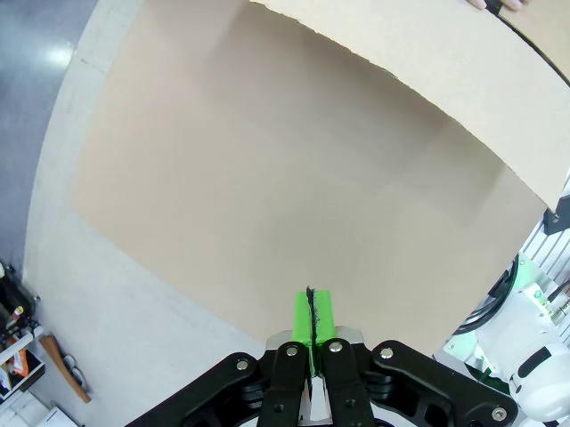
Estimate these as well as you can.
nearer the camera, the surface at x=157, y=310 or the surface at x=318, y=197	the surface at x=318, y=197
camera depth of the surface at x=63, y=302	1.7m
depth at the surface at x=503, y=107	0.2m
